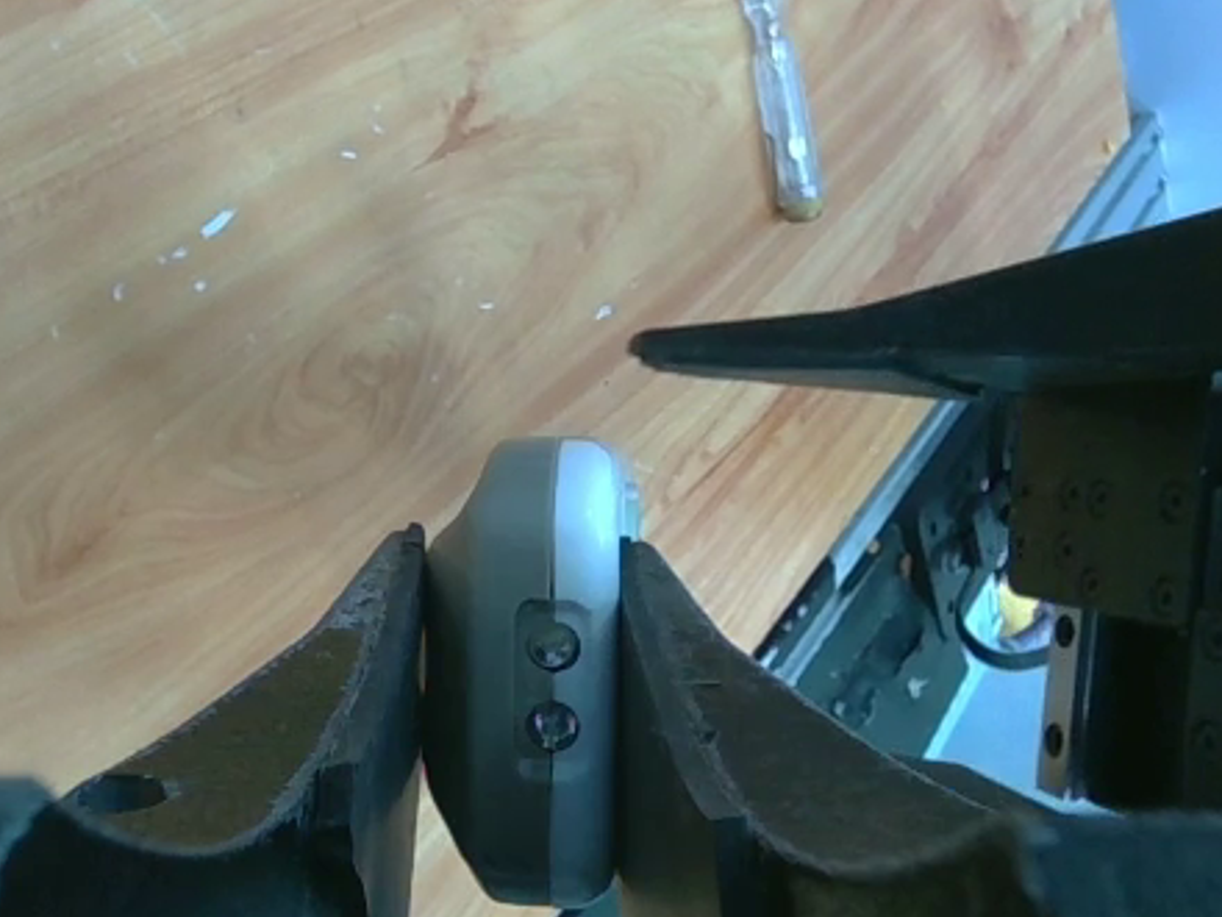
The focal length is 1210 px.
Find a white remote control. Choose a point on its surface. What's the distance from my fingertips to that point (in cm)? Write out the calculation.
Where the fingertips would meet: at (521, 560), depth ≈ 14.9 cm
White remote control: at (523, 554), depth ≈ 12.0 cm
Forward = object depth - fingertip depth = 12.0 - 14.9 = -2.9 cm
Right of the fingertips ≈ 0.0 cm
Down from the fingertips ≈ -0.4 cm
Distance = √(forward² + right² + down²) = √((-2.9)² + 0.0² + (-0.4)²) = 2.9 cm
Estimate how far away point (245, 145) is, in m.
0.246
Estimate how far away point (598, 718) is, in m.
0.118
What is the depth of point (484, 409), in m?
0.302
